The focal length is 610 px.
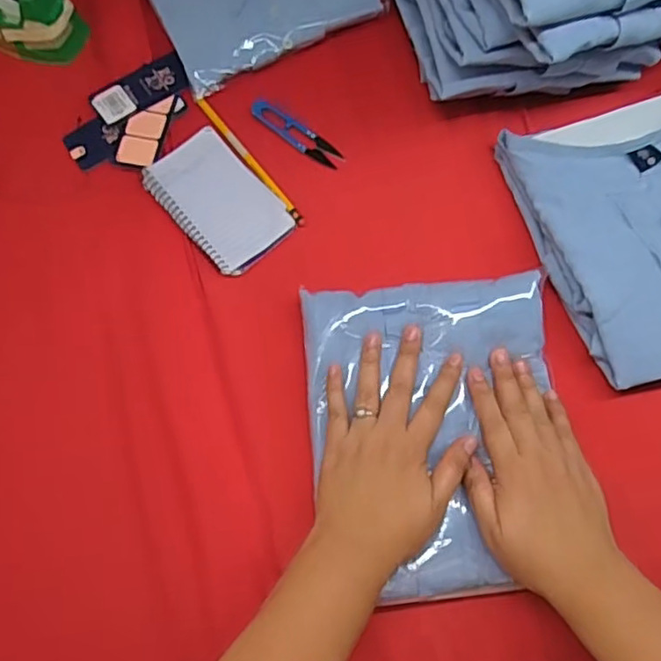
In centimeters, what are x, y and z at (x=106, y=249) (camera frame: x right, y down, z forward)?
(-20.9, -7.6, 57.7)

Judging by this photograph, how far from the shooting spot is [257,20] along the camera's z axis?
61.0 centimetres

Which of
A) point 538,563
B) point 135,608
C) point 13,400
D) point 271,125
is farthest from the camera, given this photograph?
point 271,125

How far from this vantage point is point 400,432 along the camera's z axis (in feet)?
1.600

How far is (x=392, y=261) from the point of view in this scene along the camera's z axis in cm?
55.5

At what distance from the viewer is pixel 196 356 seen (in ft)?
1.813

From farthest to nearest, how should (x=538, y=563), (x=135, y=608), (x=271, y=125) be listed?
(x=271, y=125)
(x=135, y=608)
(x=538, y=563)

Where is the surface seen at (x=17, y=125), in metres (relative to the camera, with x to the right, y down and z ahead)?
(-0.314, -0.205, 0.620)

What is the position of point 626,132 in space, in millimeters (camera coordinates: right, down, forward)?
(274, -183, 569)

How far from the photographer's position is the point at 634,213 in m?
0.538

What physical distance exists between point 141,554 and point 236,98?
1.420 feet

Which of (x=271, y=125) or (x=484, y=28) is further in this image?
(x=271, y=125)

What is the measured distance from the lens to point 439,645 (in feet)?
1.600

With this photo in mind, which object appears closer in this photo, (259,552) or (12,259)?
(259,552)

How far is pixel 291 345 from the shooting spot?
543 millimetres

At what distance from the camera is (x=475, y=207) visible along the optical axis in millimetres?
567

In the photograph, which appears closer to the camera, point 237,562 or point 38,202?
point 237,562

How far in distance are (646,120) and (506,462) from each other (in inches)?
13.78

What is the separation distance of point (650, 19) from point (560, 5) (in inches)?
3.70

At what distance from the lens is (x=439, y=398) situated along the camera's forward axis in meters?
0.499

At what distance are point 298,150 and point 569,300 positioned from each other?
0.291 meters

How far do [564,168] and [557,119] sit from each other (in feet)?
0.263

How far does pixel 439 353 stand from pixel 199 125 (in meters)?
0.325
